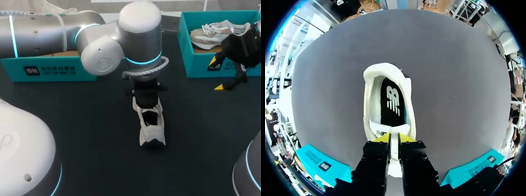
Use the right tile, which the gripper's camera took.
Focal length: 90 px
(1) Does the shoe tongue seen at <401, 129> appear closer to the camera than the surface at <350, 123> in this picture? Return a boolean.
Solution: true
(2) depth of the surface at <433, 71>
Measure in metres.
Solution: 0.20 metres
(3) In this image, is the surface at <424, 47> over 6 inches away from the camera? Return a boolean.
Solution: true
